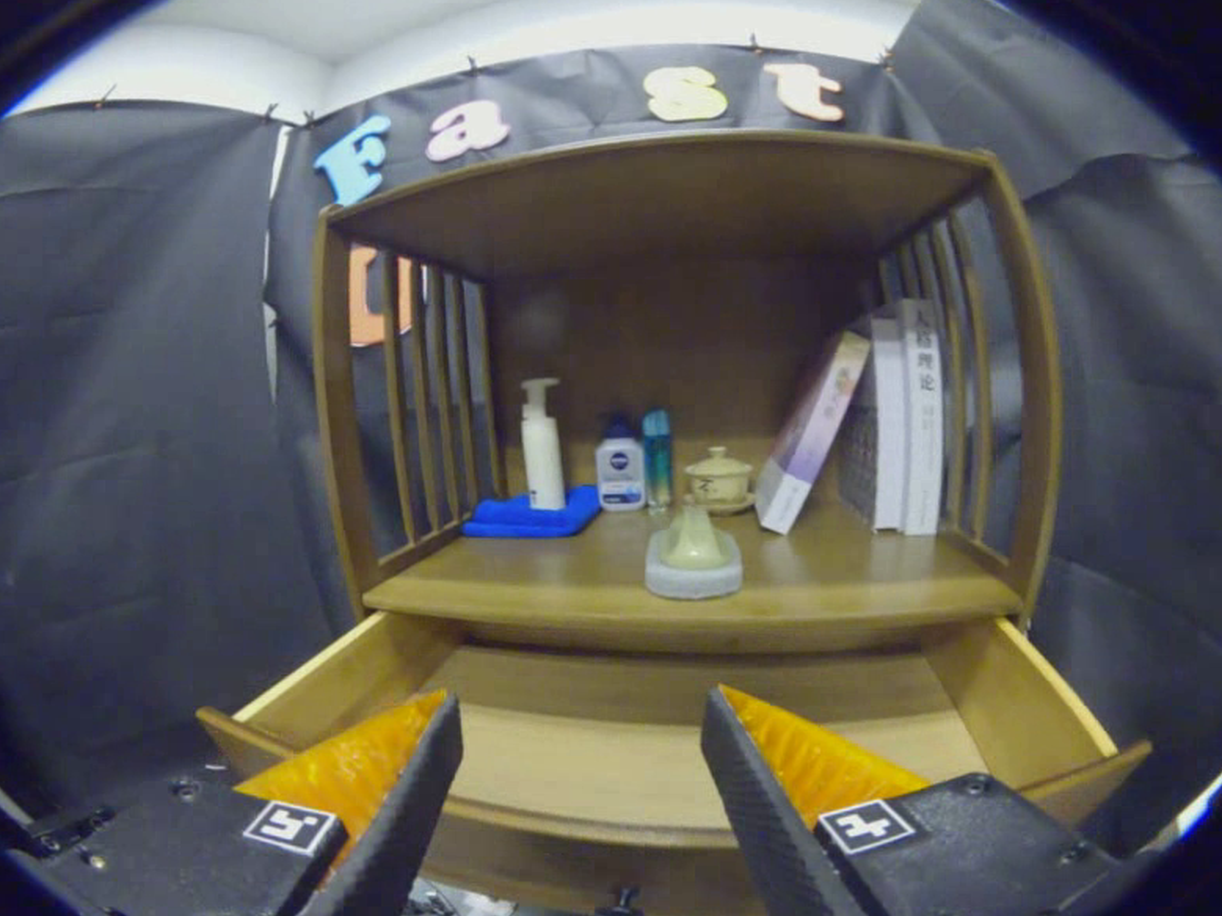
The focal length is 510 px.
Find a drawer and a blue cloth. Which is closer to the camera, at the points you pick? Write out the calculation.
Drawer: at (579, 722), depth ≈ 38.8 cm
Blue cloth: at (502, 518), depth ≈ 58.4 cm
Compare the depths: 38.8 < 58.4
Closer: drawer
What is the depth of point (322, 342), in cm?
36.2
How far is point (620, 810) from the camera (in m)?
0.28
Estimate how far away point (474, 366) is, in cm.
67.1
